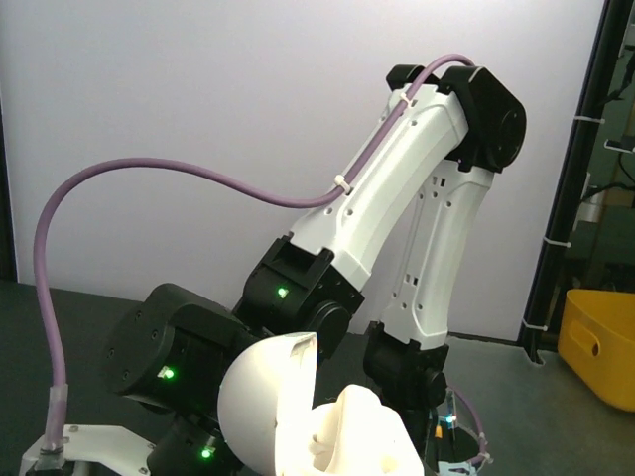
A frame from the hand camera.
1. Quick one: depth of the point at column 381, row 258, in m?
0.787 m
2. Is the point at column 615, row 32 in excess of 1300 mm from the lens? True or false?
false
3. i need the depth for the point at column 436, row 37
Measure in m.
0.680 m
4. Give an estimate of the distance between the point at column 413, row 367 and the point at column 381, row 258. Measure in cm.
36.4 cm
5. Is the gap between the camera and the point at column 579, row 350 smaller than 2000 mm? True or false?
true
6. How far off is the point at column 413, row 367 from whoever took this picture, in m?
0.437 m
